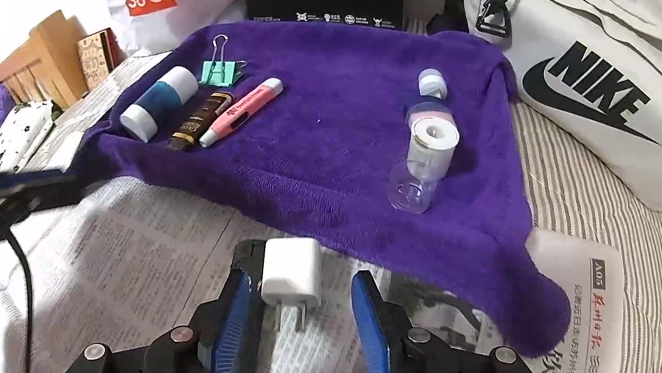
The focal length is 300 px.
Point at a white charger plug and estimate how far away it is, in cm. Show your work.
Location: (293, 260)
Opposite edges: (262, 284), (319, 284)
Span in pixels = 319 - 262 = 57 px
True span ≈ 2.7 cm
Depth = focal length · true span / span in pixels = 300 · 2.7 / 57 = 14.2 cm
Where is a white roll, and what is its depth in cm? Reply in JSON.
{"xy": [433, 134], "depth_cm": 16.3}
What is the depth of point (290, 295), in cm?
13.3
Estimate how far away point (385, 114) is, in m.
0.220
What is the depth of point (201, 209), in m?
0.196
